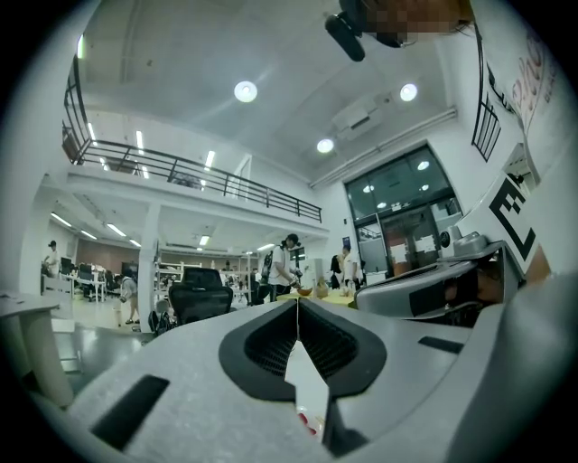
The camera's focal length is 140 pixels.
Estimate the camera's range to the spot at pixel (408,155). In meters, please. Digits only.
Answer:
3.69
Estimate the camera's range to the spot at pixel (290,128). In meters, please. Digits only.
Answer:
3.80
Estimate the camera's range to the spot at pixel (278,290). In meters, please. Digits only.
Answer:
2.06
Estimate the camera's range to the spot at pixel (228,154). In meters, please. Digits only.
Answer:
4.59
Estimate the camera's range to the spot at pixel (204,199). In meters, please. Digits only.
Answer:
2.55
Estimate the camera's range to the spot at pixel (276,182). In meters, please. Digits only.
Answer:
4.68
